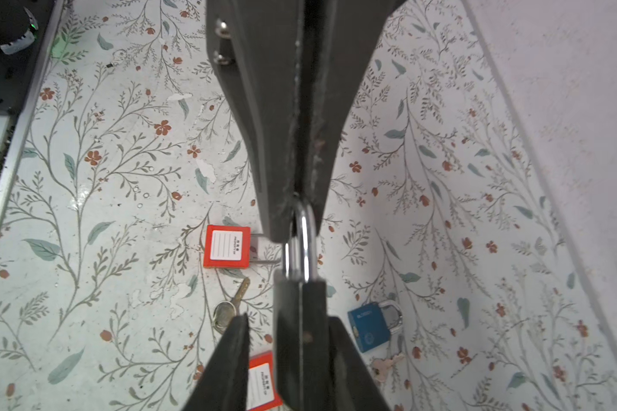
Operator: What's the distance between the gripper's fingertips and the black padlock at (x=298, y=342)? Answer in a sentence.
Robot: Distance from the claw tips to the black padlock at (x=298, y=342) is estimated at 0.025 m.
